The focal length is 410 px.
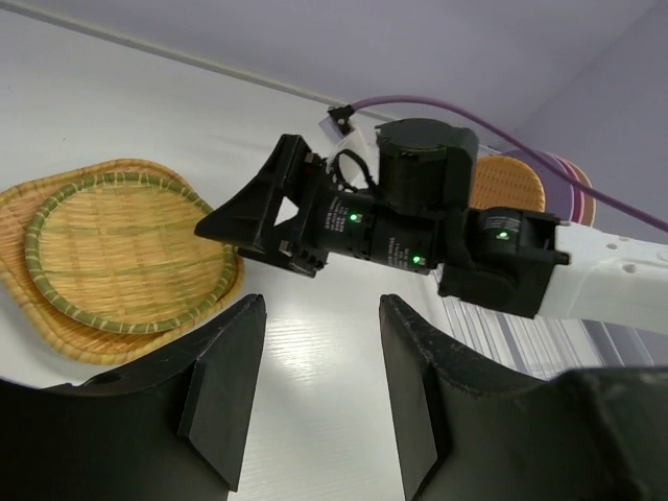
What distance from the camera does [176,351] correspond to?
9.1cm

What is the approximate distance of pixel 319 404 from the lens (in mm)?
417

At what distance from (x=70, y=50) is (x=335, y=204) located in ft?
1.407

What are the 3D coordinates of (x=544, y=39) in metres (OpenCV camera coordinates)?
(0.396, -0.415, 0.772)

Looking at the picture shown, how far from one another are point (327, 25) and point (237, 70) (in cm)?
16.3

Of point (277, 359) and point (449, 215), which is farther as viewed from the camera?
point (277, 359)

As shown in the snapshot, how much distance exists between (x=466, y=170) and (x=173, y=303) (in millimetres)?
276

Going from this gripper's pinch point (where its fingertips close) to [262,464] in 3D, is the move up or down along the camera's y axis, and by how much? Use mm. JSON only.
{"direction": "down", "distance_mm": 169}

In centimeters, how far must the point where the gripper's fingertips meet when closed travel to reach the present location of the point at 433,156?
16.1

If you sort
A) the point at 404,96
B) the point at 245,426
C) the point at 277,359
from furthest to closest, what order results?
1. the point at 404,96
2. the point at 277,359
3. the point at 245,426

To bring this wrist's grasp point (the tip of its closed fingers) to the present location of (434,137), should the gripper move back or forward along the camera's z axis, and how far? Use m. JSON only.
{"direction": "forward", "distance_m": 0.129}

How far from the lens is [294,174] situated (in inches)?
13.13

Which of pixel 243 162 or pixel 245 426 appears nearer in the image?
pixel 245 426

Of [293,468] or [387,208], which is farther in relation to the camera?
[293,468]

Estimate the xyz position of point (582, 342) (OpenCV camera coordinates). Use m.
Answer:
(0.452, 0.159, 0.743)

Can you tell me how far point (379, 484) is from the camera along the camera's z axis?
0.403 m

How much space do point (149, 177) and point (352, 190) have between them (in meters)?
0.220

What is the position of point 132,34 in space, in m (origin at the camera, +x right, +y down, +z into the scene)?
(-0.298, -0.322, 0.587)

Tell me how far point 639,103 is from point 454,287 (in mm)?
732

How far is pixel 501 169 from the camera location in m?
0.586

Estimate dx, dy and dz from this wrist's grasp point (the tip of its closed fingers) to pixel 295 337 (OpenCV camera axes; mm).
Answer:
(-39, 72, 296)

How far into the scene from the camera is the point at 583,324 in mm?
806

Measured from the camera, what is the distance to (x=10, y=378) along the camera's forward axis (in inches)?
11.90

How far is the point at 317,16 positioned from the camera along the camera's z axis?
2.088ft

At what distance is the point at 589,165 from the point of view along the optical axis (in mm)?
834

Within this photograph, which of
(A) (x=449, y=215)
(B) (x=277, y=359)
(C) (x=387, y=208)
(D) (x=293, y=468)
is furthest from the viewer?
(B) (x=277, y=359)

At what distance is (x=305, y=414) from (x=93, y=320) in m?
0.210
